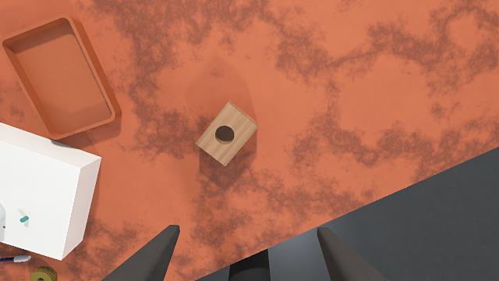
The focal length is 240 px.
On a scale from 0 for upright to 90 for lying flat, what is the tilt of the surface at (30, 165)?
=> 90°
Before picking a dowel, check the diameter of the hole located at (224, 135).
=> 27mm
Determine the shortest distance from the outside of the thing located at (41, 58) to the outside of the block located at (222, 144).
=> 125mm
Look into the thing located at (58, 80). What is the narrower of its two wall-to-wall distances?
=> 103mm
